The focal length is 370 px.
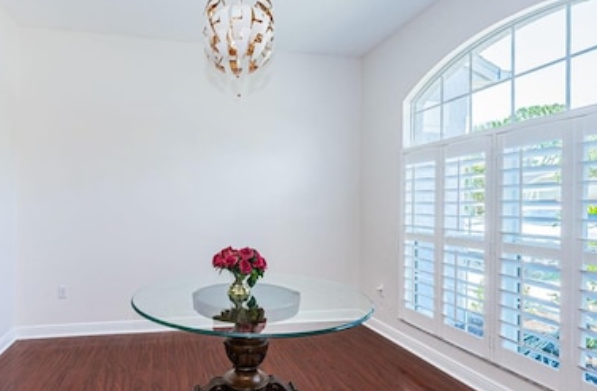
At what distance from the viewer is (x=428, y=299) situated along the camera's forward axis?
133 inches

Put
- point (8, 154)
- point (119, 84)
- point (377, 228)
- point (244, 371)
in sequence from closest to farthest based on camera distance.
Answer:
point (244, 371) < point (8, 154) < point (119, 84) < point (377, 228)

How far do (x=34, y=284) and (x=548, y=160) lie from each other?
4.13m

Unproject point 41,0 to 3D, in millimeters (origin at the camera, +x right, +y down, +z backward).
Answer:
(-2149, -1630, -2768)

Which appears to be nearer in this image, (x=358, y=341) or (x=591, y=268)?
(x=591, y=268)

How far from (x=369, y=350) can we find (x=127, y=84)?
11.3 feet

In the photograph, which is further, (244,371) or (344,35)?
(344,35)

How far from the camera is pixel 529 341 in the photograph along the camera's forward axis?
2560 millimetres

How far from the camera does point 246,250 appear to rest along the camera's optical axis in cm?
219

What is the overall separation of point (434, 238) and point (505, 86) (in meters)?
1.23

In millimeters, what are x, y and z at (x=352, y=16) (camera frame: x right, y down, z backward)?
(418, -1585, -3525)

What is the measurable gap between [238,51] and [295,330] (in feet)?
4.79

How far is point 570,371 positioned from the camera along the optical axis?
232 cm

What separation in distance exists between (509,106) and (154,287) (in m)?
2.78

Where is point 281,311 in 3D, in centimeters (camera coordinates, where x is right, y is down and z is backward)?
(-13, 68, -213)

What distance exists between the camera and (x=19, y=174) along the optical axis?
3.06 meters

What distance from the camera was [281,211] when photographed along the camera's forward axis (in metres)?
4.09

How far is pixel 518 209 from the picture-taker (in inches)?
105

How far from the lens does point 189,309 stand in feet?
6.53

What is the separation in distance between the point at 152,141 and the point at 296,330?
260cm

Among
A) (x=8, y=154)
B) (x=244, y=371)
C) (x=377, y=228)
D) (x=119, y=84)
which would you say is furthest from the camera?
(x=377, y=228)

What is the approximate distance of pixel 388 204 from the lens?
396 cm

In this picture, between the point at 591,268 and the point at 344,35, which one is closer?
the point at 591,268
